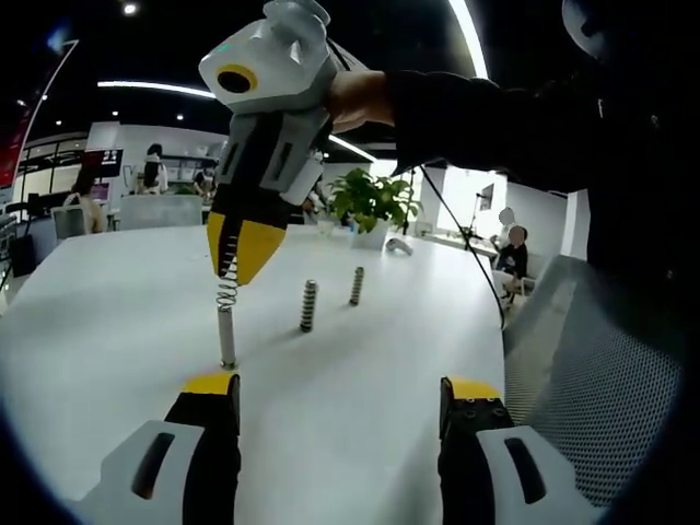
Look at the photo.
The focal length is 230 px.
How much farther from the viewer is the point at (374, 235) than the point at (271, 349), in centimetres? 71.3
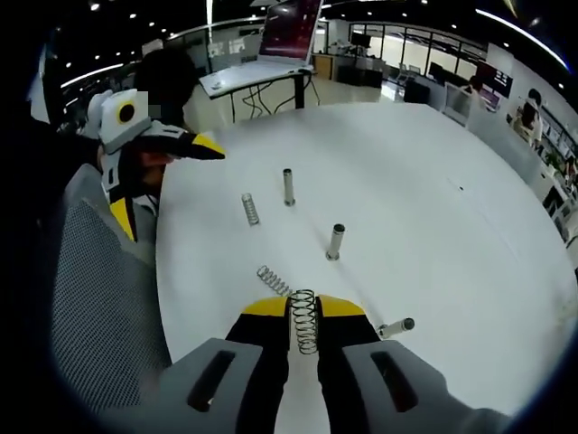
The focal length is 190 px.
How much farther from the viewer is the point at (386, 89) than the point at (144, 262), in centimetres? 332.0
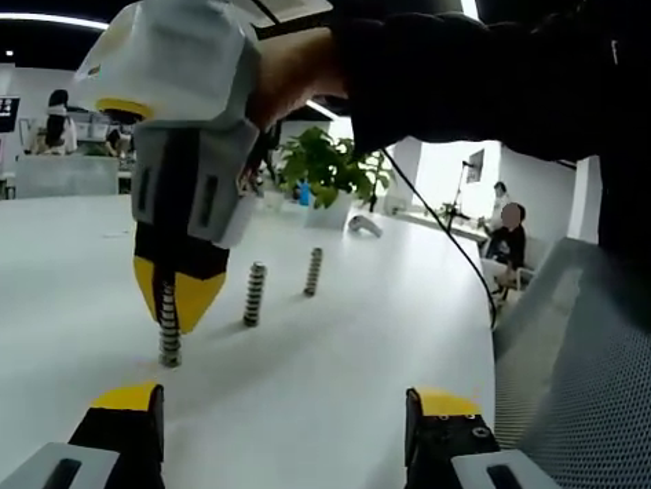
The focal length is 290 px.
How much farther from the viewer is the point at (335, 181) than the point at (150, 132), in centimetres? 76.8
